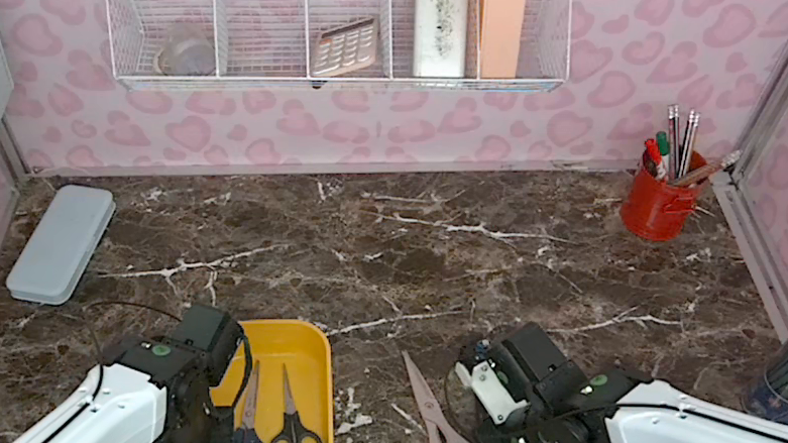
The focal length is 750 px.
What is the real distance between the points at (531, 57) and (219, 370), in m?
0.60
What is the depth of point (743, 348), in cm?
101.9
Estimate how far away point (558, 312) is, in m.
1.06
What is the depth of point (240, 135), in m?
1.23
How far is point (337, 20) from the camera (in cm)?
103.0
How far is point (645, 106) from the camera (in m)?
1.19
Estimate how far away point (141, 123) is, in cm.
120.6
